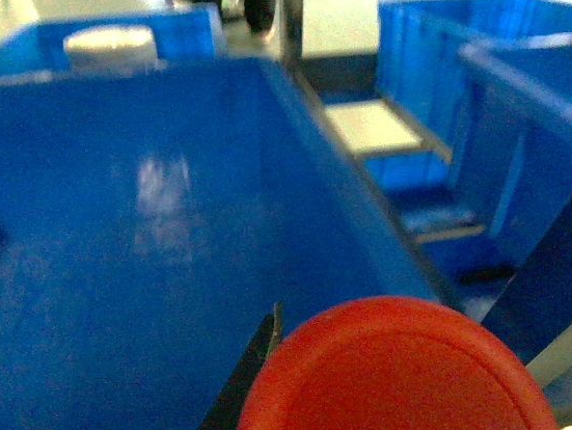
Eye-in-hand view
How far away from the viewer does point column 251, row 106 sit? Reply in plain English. 44.8 cm, roughly.
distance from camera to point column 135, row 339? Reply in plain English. About 37.3 cm from the camera.
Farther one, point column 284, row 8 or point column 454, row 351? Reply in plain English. Point column 284, row 8 is deeper.
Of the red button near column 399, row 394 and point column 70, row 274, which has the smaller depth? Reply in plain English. Should be the red button near column 399, row 394.
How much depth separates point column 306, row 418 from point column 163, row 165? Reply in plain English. Estimated 40.7 cm.
